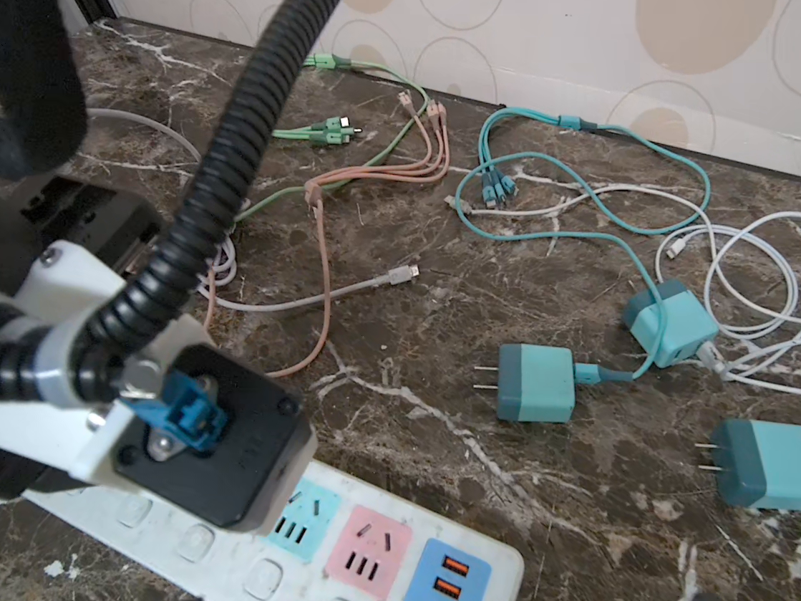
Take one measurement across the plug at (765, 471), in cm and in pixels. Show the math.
Actual size ≈ 4.4 cm
Edge pixels: (763, 508), (770, 422)
Size in the image = √((770 − 763)² + (508 − 422)²) = 86 px
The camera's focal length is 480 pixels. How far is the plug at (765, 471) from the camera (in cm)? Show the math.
Distance = focal length × actual size ÷ size in the image = 480 × 4.4 ÷ 86 = 24.6 cm
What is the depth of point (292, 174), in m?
0.447
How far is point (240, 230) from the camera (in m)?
0.411
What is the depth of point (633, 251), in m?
0.379
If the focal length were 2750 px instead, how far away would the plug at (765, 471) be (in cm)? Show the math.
Distance = focal length × actual size ÷ size in the image = 2750 × 4.4 ÷ 86 = 140.7 cm
